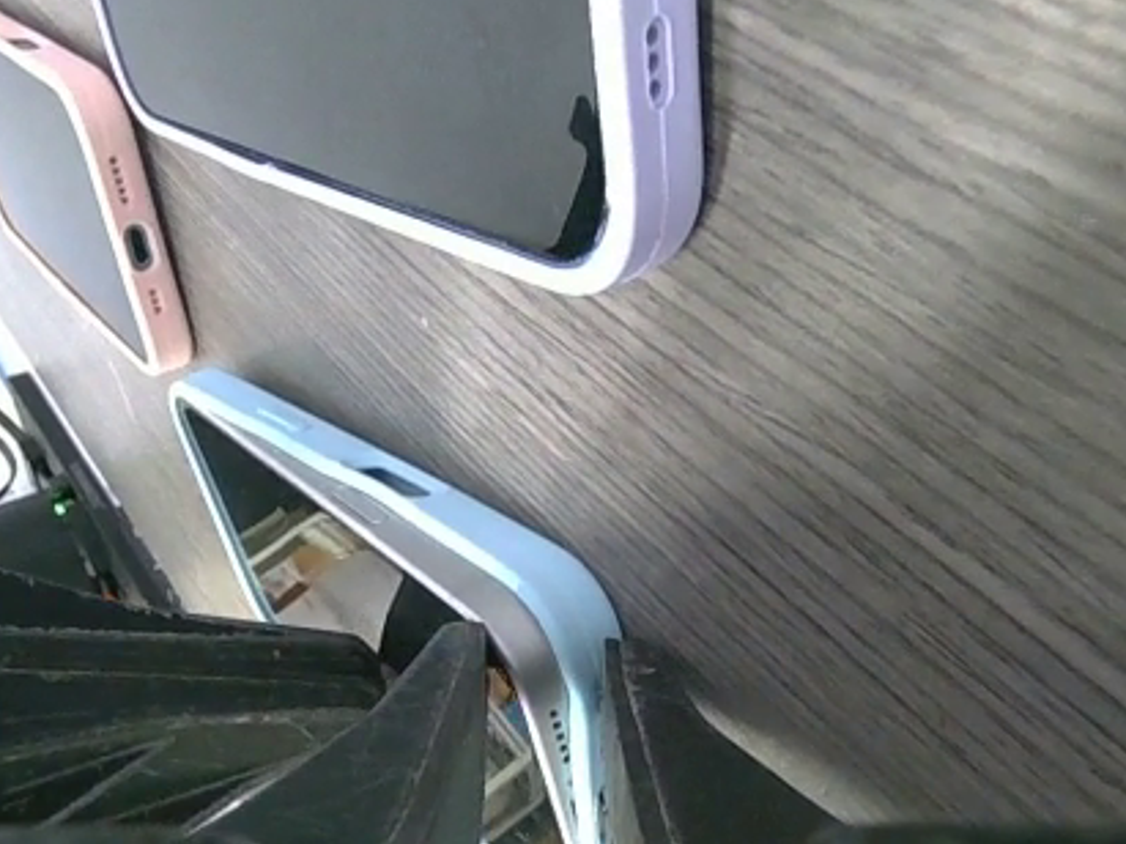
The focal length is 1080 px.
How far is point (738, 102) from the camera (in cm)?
9.7
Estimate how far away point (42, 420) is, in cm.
51.1
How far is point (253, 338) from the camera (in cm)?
23.3
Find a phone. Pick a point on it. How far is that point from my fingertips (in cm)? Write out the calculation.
Where the fingertips would meet: pixel (545, 655), depth ≈ 14.9 cm
Phone: pixel (47, 116), depth ≈ 25.2 cm
Forward = object depth − fingertip depth = 25.2 − 14.9 = 10.3 cm
Right of the fingertips ≈ -12.0 cm
Down from the fingertips ≈ -11.5 cm
Straight-line distance = √(forward² + right² + down²) = √(10.3² + (-12.0)² + (-11.5)²) = 19.6 cm
